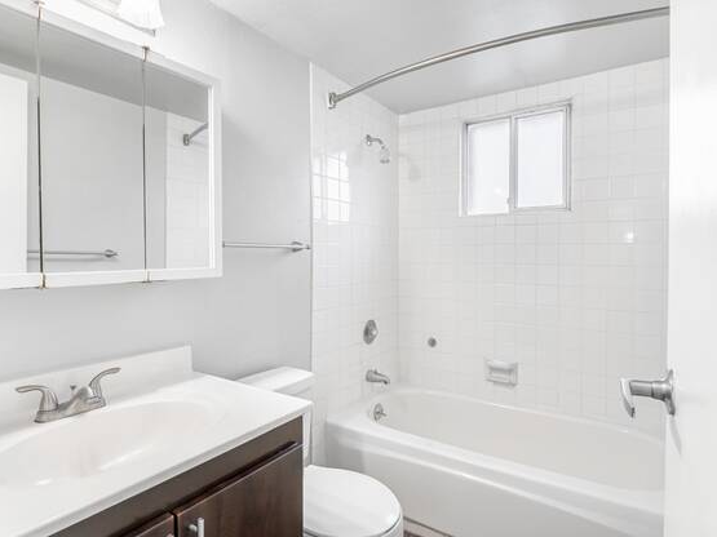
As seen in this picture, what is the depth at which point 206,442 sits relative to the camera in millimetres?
976

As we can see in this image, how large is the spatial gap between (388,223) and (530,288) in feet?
3.32

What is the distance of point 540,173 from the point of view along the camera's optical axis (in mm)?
2560

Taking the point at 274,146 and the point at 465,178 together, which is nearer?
the point at 274,146

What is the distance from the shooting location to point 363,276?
2.58 metres

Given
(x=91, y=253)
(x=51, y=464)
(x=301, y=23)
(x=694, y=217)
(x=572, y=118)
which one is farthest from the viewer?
(x=572, y=118)

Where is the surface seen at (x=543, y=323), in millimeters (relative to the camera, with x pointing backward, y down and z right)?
(-2474, 332, 1119)

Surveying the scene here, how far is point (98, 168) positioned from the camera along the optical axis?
124cm

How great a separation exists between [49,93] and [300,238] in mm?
1154

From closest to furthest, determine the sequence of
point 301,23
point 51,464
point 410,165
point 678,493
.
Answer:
point 678,493
point 51,464
point 301,23
point 410,165

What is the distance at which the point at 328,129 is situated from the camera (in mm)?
2278

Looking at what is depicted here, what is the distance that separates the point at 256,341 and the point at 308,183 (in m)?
0.85

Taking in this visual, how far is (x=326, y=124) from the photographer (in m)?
2.26

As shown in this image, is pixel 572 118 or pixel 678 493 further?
pixel 572 118

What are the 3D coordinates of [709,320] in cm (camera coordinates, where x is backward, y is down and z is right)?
(-46, 6, 39)

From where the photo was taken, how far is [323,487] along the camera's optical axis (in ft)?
5.36

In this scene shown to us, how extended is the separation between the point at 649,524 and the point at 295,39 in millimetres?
2466

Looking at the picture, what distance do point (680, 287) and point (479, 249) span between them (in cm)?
204

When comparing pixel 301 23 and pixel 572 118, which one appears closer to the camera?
pixel 301 23

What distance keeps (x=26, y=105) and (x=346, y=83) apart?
1.68 m

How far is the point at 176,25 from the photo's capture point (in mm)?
1488

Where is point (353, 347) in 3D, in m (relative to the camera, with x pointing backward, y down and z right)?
(-2.48, 0.48, -0.03)

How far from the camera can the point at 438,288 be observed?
9.27ft
